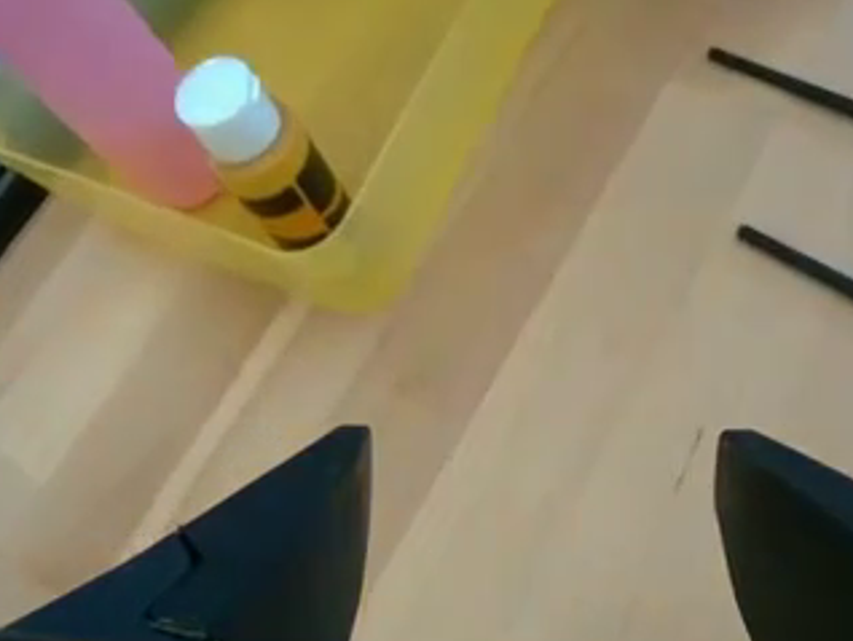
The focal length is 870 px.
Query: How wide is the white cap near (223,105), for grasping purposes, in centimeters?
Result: 3.4 centimeters
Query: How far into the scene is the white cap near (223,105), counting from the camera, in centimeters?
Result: 26.8 centimeters
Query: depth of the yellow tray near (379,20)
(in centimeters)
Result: 40.5 centimeters
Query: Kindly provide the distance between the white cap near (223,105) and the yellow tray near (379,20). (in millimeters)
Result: 159 millimeters
